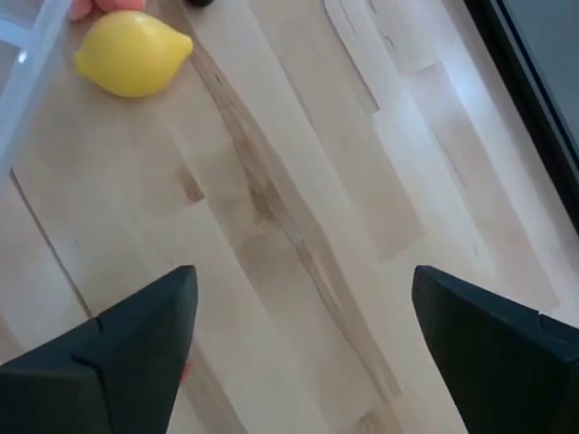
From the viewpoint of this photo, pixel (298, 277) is 25.3 cm away.
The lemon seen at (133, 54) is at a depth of 20.2 cm.
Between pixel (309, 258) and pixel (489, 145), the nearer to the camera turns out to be pixel (309, 258).
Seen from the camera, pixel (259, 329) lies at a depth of 24.1 cm.
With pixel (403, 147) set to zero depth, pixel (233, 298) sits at -5.5 cm.
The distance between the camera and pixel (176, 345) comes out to 8.6 cm.
